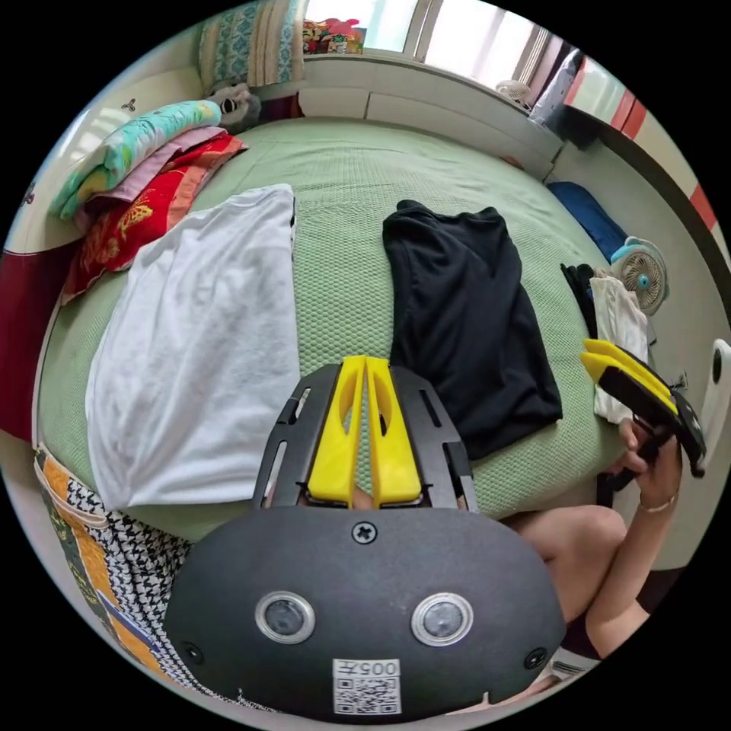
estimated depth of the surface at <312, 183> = 14.0 inches.
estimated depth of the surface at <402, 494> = 2.5 inches.
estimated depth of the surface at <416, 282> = 10.1 inches.
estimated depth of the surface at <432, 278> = 10.3 inches.
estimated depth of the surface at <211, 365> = 6.9 inches.
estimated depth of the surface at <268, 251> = 7.5 inches.
